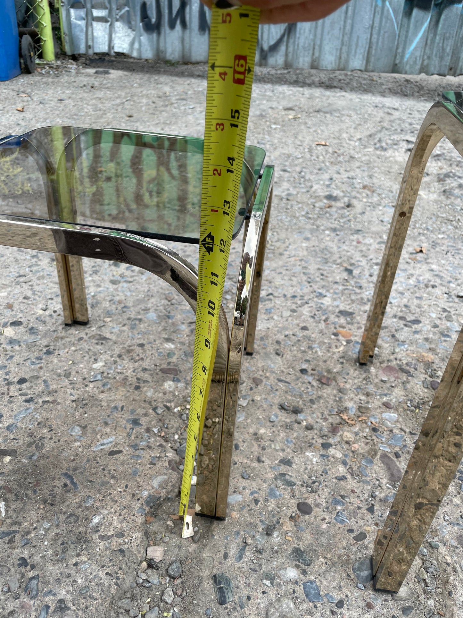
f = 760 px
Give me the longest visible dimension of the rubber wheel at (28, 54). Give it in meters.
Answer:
about 0.240 meters
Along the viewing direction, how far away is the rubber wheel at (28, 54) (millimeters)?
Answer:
about 4790 millimeters
